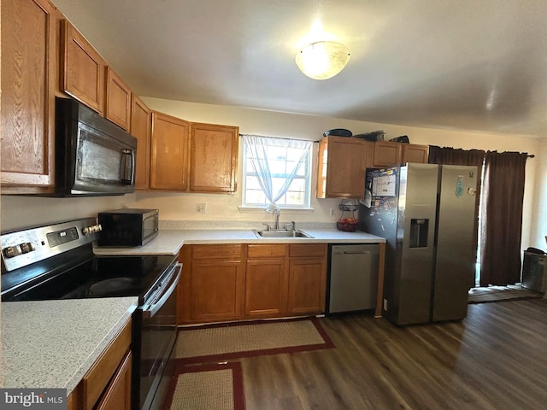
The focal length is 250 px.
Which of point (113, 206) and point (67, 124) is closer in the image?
point (67, 124)

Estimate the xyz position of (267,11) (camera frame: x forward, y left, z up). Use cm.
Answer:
(142, 4, 112)

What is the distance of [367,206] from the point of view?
3.14m

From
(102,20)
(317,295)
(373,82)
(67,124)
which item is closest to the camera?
(67,124)

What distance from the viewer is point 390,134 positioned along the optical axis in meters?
3.52

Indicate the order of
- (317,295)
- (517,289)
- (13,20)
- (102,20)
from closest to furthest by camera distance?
(13,20) < (102,20) < (317,295) < (517,289)

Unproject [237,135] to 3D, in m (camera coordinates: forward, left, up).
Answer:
(2.72, 0.40, 0.77)

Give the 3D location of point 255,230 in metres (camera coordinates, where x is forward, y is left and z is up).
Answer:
(3.06, 0.23, -0.31)

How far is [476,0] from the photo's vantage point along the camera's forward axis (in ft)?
4.22

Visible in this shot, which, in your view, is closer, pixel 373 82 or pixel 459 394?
pixel 459 394

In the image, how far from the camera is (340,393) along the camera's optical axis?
1715 millimetres

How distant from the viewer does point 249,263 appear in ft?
8.21

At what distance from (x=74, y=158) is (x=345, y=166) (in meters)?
2.64

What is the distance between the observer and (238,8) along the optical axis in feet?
4.60

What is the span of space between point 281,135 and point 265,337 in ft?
7.58

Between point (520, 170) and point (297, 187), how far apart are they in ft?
11.5

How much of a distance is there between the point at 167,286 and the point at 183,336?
3.57 ft

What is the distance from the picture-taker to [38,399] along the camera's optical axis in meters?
0.61

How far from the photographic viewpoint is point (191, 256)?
93.1 inches

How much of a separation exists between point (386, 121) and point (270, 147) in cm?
166

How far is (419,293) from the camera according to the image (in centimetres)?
262

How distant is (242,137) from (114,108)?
1.55 m
